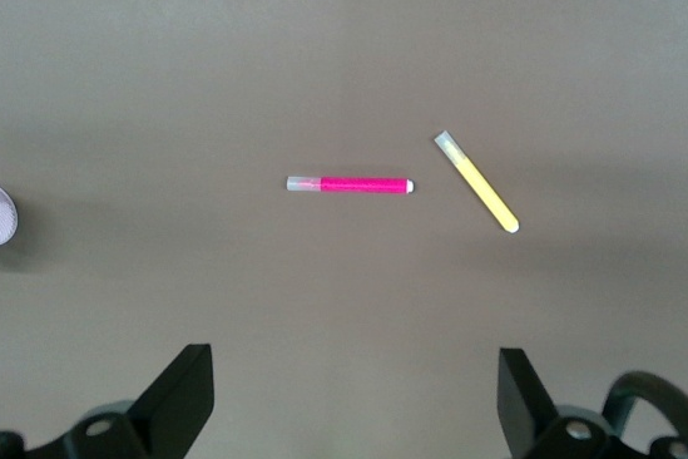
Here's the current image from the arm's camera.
In the photo, the magenta pen at pixel [297, 184] is found to the left of the gripper.
The along-axis distance from the fingertips to the magenta pen at pixel [297, 184] works out to 36.3 cm.
The distance separating the yellow pen at pixel [459, 159] from the fingertips is 35.6 cm.
